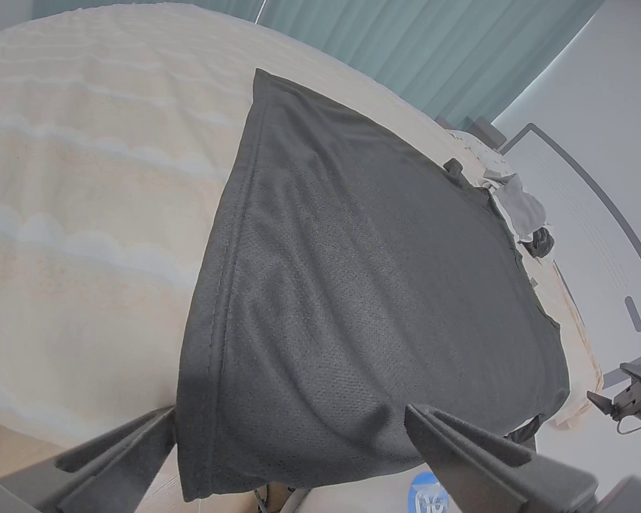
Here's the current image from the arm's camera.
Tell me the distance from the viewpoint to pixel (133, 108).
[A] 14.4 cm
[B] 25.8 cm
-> [A]
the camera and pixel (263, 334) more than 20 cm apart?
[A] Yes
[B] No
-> [B]
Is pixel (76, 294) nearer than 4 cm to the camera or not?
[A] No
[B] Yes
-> [A]
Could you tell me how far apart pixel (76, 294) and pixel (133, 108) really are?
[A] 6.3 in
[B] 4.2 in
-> [A]
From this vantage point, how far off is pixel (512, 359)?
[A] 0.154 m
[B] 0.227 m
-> [B]
